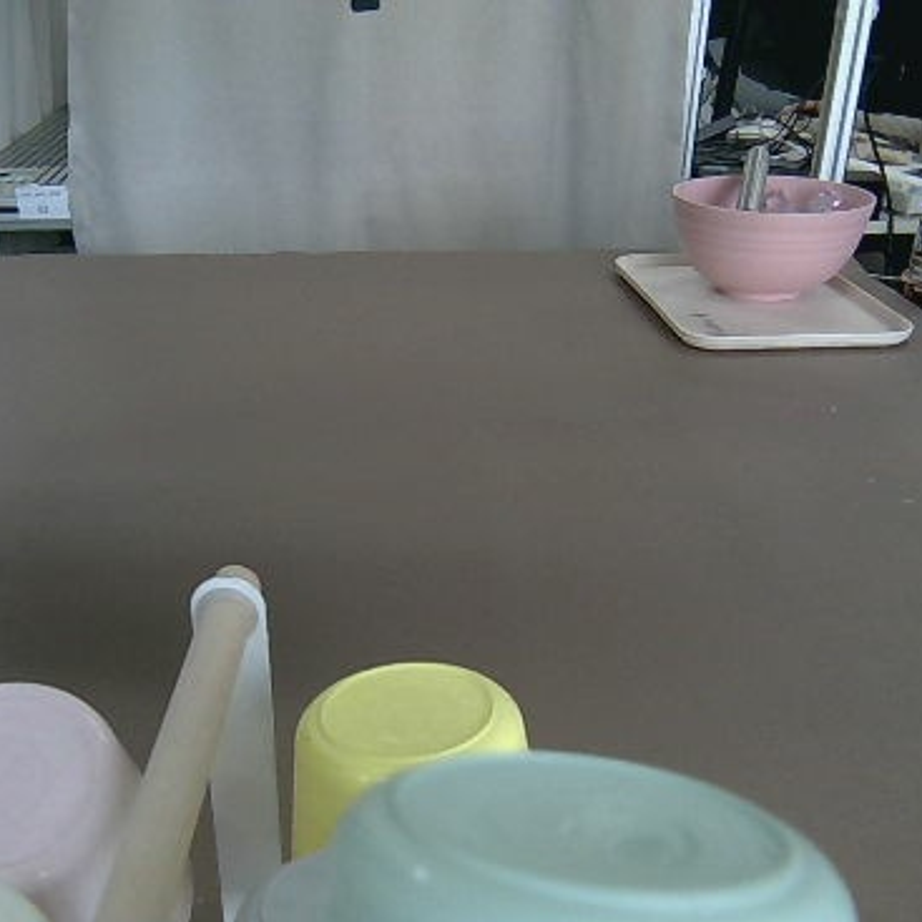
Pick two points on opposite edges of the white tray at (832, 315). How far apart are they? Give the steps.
True size ~ 25.2 cm
Opposite edges: (642, 295), (911, 331)
Size in pixels = sqrt((911 - 642)**2 + (331 - 295)**2) = 271 px
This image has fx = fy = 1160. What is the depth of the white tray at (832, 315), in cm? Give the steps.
Distance from the camera = focal length * true size / size in pixels = 1160 * 25.2 / 271 = 107.9 cm
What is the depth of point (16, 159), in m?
2.02
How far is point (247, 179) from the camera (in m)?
1.85
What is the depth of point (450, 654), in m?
0.61
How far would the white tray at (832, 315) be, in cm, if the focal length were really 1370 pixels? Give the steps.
Distance from the camera = focal length * true size / size in pixels = 1370 * 25.2 / 271 = 127.4 cm
